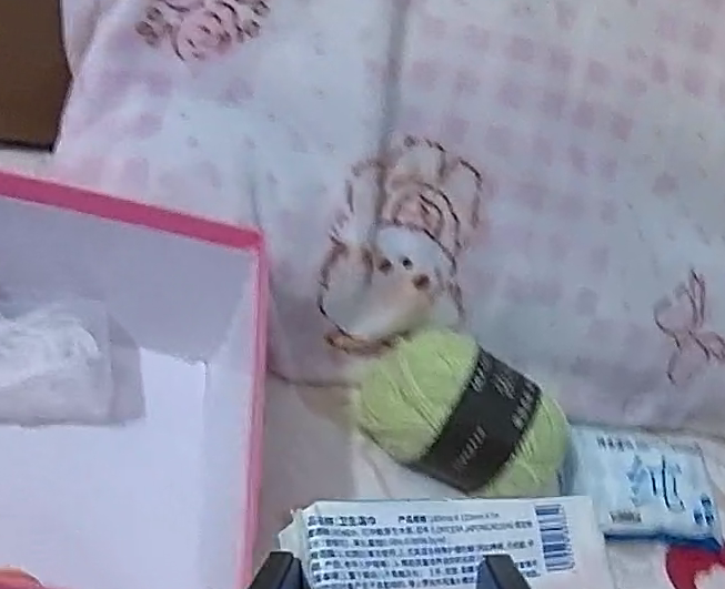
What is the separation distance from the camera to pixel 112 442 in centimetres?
42.3

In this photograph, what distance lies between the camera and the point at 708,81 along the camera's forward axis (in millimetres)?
489

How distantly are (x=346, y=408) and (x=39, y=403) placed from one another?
7.17 inches

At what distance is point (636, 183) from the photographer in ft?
1.651

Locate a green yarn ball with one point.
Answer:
(461, 408)

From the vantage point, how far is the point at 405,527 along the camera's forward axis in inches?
6.09

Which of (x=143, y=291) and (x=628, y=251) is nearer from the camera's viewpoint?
(x=143, y=291)

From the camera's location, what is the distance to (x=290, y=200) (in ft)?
1.494

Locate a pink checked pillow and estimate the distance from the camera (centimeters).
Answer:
(489, 64), 46.8 centimeters

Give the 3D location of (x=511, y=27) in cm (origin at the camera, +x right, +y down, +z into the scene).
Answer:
(8.5, -15.7, 46.3)

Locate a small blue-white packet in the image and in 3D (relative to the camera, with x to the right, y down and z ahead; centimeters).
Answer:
(655, 491), at (19.3, 12.7, 51.2)

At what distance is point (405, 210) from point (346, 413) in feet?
0.408

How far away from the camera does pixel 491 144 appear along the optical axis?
48.4 cm

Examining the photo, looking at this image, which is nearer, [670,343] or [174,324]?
[174,324]

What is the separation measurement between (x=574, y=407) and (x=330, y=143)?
0.798 feet

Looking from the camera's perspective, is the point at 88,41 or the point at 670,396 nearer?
the point at 88,41

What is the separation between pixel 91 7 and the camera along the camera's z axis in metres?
0.444

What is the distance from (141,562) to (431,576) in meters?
0.273

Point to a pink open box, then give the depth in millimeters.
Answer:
(200,231), 408 millimeters

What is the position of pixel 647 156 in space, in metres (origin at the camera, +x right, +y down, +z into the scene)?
(0.178, -0.090, 0.498)

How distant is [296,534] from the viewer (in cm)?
15.0
